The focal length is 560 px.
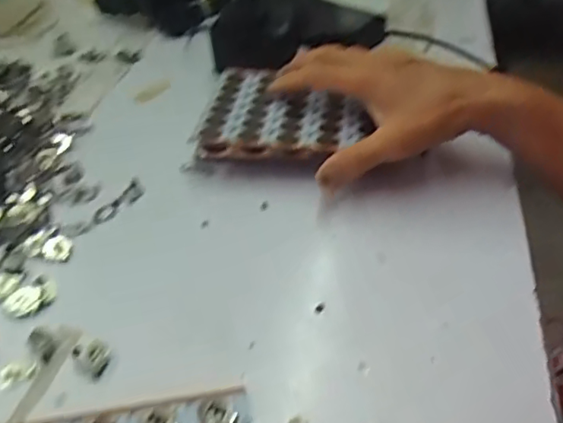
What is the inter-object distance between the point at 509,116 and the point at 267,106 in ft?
0.606

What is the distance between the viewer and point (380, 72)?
0.412m

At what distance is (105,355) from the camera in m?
0.322

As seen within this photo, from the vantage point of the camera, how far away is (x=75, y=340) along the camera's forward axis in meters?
0.331

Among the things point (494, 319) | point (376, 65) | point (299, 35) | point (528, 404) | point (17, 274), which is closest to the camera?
point (528, 404)

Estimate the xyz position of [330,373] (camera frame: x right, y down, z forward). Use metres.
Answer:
(0.027, 0.090, 0.314)

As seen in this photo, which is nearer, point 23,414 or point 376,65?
point 23,414

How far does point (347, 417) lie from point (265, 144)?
0.676 ft

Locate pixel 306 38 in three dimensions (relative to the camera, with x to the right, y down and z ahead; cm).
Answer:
(2.5, -17.2, 55.4)

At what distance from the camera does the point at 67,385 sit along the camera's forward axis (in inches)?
12.33

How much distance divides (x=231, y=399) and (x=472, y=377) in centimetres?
13.0

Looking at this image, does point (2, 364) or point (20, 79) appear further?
point (20, 79)

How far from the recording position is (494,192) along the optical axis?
416 mm

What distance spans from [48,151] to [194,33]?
0.226m

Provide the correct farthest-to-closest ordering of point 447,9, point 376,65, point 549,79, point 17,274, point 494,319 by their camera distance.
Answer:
point 549,79
point 447,9
point 376,65
point 17,274
point 494,319

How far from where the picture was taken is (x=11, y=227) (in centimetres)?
39.4

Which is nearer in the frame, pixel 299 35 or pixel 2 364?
pixel 2 364

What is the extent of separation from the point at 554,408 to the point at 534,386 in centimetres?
1.4

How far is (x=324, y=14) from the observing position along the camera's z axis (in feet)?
1.946

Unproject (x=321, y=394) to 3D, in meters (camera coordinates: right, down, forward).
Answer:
(0.021, 0.098, 0.305)

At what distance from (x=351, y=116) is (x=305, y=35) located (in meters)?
0.146

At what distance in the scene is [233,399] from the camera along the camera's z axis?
0.973ft

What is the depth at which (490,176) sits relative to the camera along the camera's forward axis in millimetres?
419
